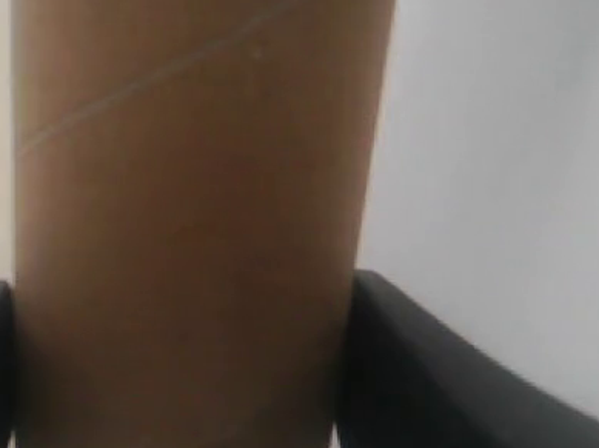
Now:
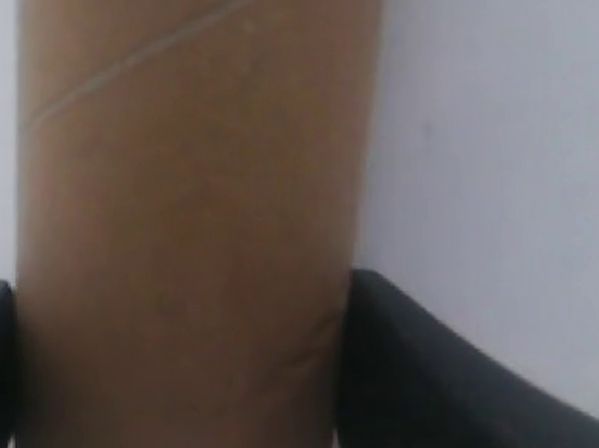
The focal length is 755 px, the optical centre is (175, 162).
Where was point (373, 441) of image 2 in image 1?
on the gripper
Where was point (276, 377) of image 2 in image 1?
on the gripper
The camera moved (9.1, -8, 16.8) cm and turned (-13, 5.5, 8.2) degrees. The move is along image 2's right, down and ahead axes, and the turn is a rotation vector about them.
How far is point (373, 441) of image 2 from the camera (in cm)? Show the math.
In image 1: it moves with the camera, so can't triangulate
Depth by eye ≈ 10.5 cm
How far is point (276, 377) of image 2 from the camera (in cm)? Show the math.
In image 1: it moves with the camera, so can't triangulate
Depth by eye ≈ 8.5 cm
